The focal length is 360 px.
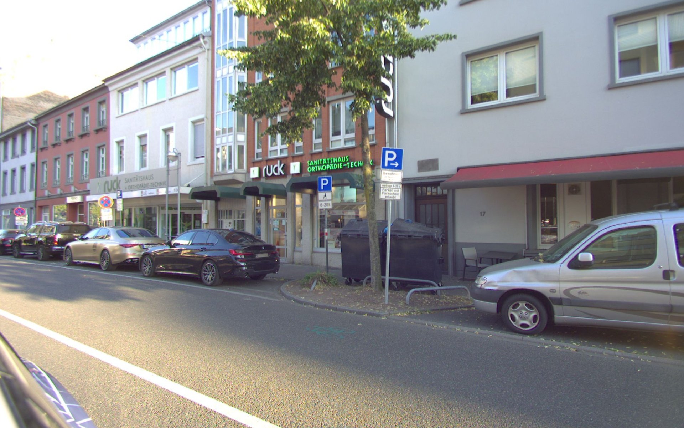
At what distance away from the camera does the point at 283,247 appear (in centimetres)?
1368

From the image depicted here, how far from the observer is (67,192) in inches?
973

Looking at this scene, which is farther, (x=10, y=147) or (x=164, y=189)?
(x=10, y=147)

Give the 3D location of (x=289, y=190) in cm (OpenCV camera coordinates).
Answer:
(-156, -70, 1169)

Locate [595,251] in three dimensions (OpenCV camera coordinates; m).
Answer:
(3.29, 0.47, 4.52)

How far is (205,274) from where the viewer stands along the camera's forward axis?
894 cm

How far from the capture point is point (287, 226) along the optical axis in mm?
13363

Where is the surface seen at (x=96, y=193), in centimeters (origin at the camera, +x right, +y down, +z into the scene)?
(-1324, -102, 1960)

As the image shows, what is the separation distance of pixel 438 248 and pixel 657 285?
389 centimetres

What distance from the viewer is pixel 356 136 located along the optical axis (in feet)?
38.9

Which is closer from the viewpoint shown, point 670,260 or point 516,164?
point 670,260

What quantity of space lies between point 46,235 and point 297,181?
1275cm

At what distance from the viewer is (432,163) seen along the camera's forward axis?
34.6 feet

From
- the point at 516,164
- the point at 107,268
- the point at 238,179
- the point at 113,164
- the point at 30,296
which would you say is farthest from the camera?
the point at 113,164

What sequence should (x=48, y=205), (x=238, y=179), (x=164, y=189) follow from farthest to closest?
1. (x=48, y=205)
2. (x=164, y=189)
3. (x=238, y=179)

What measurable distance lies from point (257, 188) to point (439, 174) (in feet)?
21.7

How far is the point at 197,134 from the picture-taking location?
17.1 m

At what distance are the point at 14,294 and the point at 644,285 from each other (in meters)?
11.1

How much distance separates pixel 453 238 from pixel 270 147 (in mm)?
8052

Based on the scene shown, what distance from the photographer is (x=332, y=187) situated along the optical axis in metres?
10.0

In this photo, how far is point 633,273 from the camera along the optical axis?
435cm

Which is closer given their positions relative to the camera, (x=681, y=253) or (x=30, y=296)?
(x=681, y=253)

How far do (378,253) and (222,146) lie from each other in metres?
10.4
